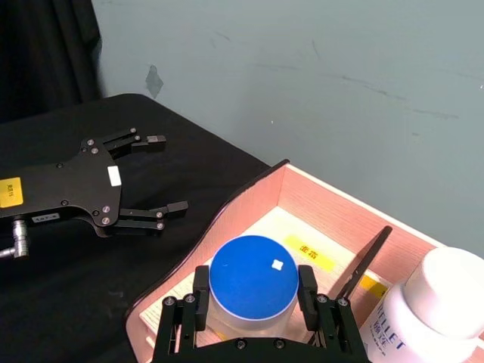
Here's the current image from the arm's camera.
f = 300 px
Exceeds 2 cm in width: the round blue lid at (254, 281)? Yes.
